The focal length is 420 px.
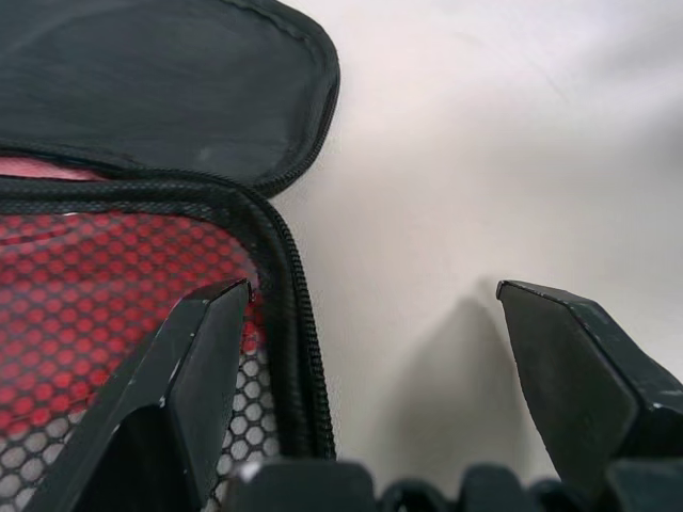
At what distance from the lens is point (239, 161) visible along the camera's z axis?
5.17 inches

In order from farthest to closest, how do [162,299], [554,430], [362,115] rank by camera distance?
1. [362,115]
2. [162,299]
3. [554,430]

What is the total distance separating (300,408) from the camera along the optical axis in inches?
3.53

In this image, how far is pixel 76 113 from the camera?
0.14 metres

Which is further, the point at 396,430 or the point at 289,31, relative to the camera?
the point at 289,31

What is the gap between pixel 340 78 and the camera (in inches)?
6.49

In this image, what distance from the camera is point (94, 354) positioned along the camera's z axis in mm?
91

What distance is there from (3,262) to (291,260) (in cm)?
6.6

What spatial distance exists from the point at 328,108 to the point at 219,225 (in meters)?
0.07

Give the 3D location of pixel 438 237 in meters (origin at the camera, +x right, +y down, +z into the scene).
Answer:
(0.028, -0.006, 0.125)

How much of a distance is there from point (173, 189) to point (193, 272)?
0.02 metres

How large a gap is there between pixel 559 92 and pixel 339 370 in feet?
0.46

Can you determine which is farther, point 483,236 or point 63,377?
point 483,236

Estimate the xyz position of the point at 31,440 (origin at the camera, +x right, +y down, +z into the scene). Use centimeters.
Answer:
(-6.1, 3.6, 8.1)

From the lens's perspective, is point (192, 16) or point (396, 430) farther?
point (192, 16)

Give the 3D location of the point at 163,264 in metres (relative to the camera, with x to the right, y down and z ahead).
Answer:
(-0.045, 0.002, 0.105)

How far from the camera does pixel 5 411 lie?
8.2 centimetres

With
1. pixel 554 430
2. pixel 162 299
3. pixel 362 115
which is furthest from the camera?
pixel 362 115

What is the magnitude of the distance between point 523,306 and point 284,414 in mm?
57

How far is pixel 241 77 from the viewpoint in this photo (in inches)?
6.24

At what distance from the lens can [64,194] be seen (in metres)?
0.11

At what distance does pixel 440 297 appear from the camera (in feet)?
0.37

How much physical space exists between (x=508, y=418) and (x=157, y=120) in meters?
0.14
